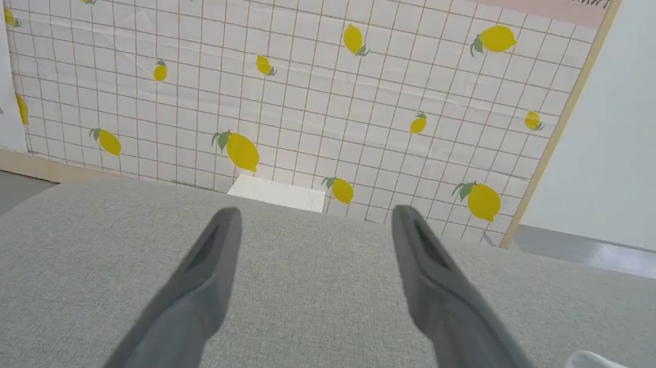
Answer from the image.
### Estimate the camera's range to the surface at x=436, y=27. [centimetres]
80.4 cm.

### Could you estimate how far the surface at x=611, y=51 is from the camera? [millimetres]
973 mm.

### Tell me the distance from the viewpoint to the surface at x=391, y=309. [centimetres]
31.7 cm.

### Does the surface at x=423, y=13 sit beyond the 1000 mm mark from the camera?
No.

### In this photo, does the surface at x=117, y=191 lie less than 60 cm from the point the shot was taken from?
Yes.

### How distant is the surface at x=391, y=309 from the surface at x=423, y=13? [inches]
26.2 in.

